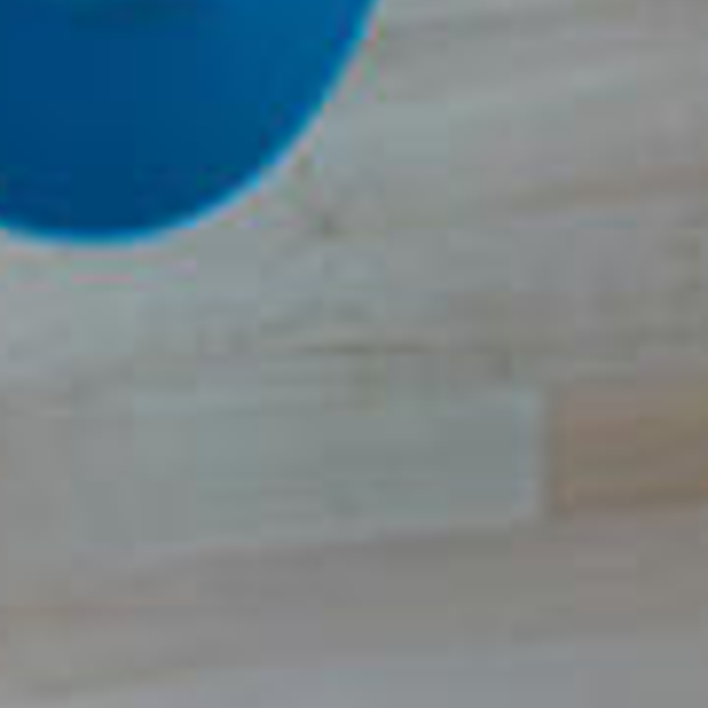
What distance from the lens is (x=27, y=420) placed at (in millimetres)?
264

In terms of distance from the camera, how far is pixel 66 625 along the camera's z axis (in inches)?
11.39

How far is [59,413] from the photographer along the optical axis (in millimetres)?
263

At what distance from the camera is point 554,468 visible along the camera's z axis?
0.896 feet

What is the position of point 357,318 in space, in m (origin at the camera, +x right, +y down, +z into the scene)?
(0.001, -0.007, 0.255)

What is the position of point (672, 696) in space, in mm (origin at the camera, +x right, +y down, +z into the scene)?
(98, 79, 304)

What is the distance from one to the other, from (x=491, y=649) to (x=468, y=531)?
34 millimetres

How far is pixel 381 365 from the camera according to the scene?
0.260 m

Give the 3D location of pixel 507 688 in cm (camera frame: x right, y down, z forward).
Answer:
(4.7, 7.7, 30.1)

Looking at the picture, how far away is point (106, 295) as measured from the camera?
9.92 inches

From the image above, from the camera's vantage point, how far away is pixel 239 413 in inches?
10.42

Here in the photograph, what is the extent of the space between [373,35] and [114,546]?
0.132 meters

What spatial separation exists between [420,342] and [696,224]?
72 millimetres

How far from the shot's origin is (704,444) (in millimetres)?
272

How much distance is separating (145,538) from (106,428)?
2.9 centimetres

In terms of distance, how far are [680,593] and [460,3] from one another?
147 millimetres

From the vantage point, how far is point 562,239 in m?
0.249
